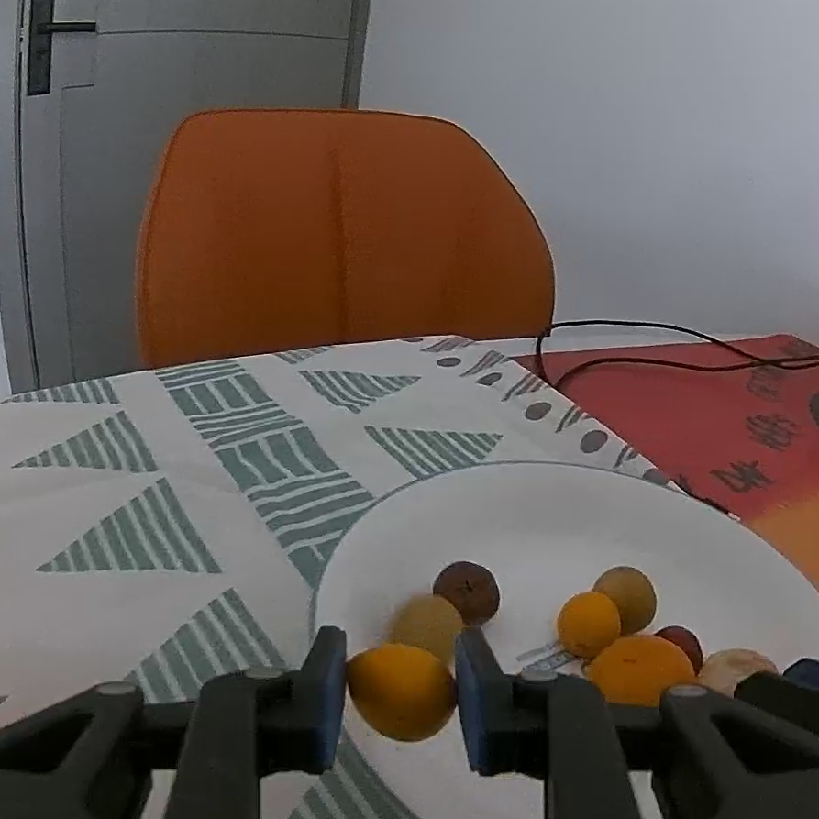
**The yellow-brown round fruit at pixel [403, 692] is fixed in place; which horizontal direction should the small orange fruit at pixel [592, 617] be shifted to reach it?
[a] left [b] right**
[a]

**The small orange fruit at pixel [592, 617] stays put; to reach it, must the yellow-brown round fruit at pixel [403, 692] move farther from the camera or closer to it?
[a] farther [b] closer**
[a]

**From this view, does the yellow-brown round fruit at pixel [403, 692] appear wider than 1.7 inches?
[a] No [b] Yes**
[a]

